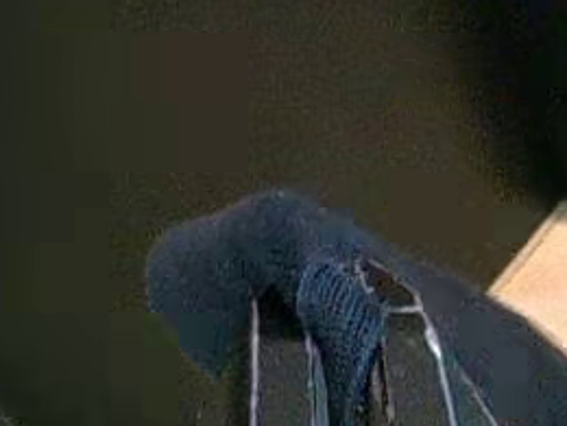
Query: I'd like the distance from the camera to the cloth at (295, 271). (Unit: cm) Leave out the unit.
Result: 9.9
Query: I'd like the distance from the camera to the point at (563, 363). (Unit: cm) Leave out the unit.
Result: 13.0
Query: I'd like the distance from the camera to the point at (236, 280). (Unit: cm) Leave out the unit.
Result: 10.8
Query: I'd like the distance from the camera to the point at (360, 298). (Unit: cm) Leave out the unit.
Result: 8.9
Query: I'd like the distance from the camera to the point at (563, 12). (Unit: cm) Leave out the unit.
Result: 100.4
